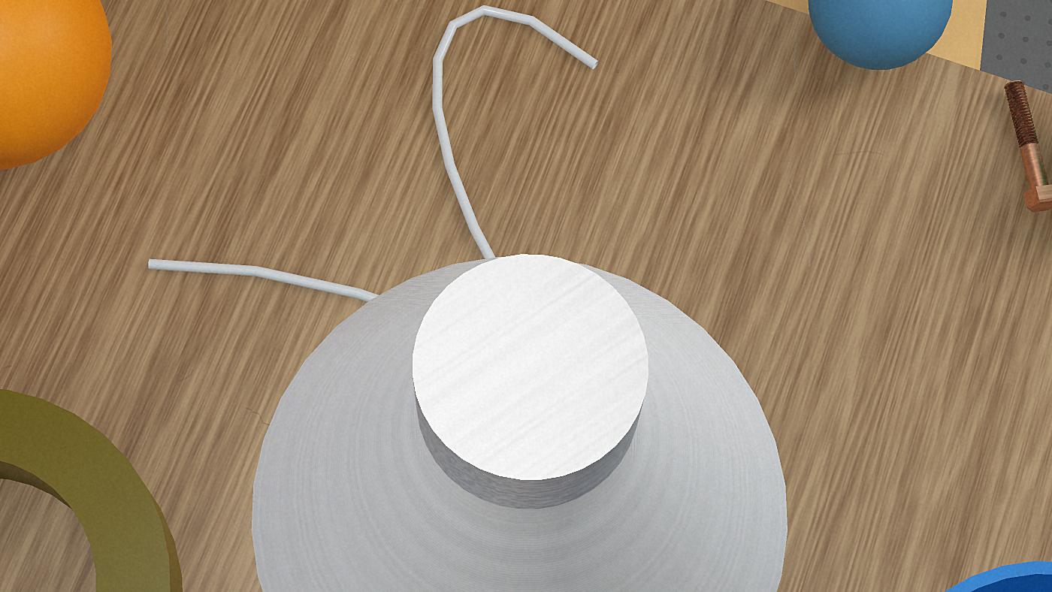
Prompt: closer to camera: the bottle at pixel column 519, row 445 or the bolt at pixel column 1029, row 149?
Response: the bottle

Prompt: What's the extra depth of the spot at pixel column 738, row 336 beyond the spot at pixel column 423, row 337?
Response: approximately 32.9 cm

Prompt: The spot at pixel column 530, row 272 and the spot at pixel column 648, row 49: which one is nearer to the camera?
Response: the spot at pixel column 530, row 272

